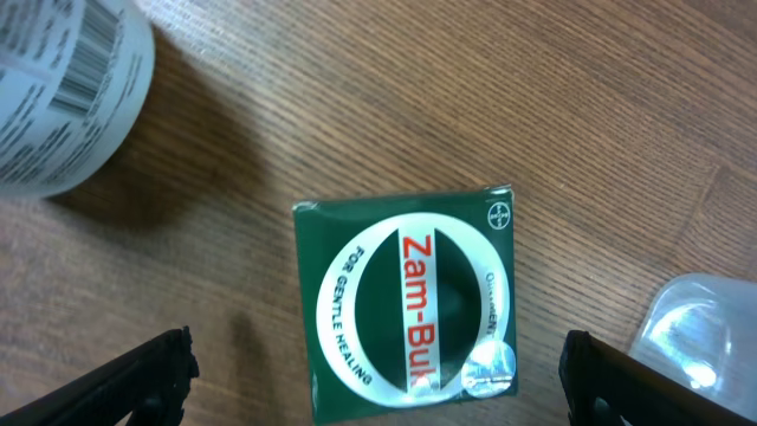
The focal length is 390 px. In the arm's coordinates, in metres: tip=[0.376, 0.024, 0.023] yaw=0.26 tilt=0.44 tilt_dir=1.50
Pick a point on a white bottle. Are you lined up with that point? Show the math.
White bottle: pixel (77, 45)
Where the gripper would land: (370, 336)
Offset right in the picture ≈ -0.064 m
Offset up in the picture ≈ 0.068 m
Picture right, in the arm's axes = (cos(yaw), sin(yaw)) = (cos(0.26), sin(0.26)) = (0.966, 0.257)
Picture up, in the arm's axes = (-sin(yaw), cos(yaw)) = (-0.257, 0.966)
Move = offset right × picture right + offset up × picture up = -0.064 × (0.966, 0.257) + 0.068 × (-0.257, 0.966) = (-0.079, 0.049) m
Goal = tip + move = (0.376, 0.024) + (-0.079, 0.049) = (0.297, 0.073) m
Length of the move = √((-0.079)² + 0.049²) = 0.093 m
Lined up (within 0.02 m)? 0.093 ≥ 0.02, so no
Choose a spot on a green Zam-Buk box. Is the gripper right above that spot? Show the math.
Green Zam-Buk box: pixel (406, 256)
Where the gripper would land: (370, 336)
Offset right in the picture ≈ 0.010 m
Offset up in the picture ≈ 0.022 m
Picture right, in the arm's axes = (cos(yaw), sin(yaw)) = (cos(0.26), sin(0.26)) = (0.966, 0.257)
Picture up, in the arm's axes = (-sin(yaw), cos(yaw)) = (-0.257, 0.966)
Move = offset right × picture right + offset up × picture up = 0.010 × (0.966, 0.257) + 0.022 × (-0.257, 0.966) = (0.004, 0.024) m
Goal = tip + move = (0.376, 0.024) + (0.004, 0.024) = (0.380, 0.048) m
Length of the move = √(0.004² + 0.024²) = 0.024 m
Lined up (within 0.02 m)? 0.024 ≥ 0.02, so no
